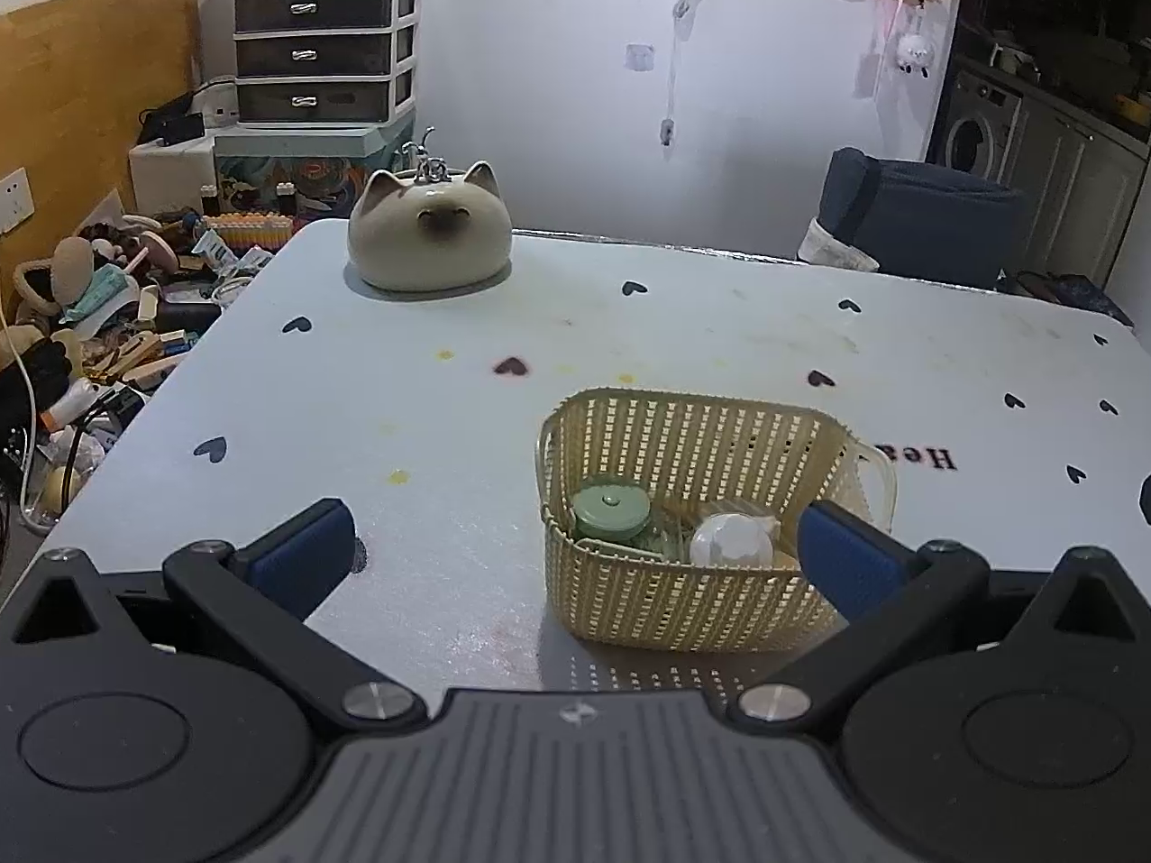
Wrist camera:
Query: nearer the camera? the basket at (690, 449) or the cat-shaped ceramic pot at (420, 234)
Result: the basket
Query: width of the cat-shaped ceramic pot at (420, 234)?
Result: 0.172 m
